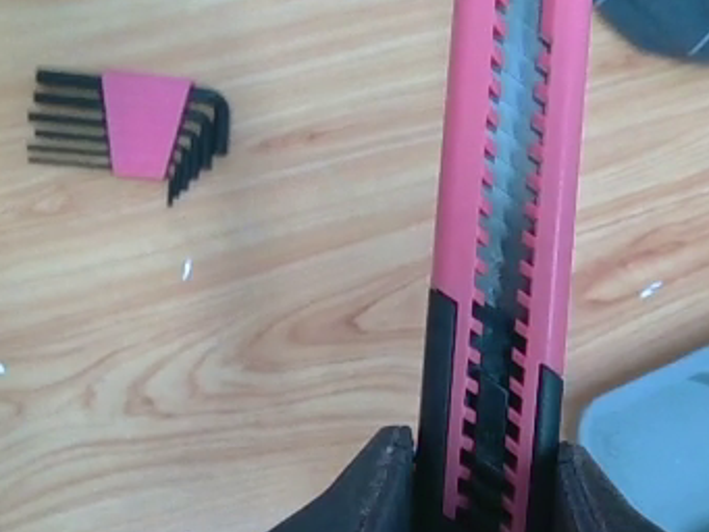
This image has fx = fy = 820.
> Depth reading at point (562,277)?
5.2 inches
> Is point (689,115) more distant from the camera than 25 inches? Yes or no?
no
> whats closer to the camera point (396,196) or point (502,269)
point (502,269)
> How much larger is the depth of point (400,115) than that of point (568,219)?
6.7 inches
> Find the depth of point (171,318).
11.0 inches
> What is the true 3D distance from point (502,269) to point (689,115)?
8.5 inches
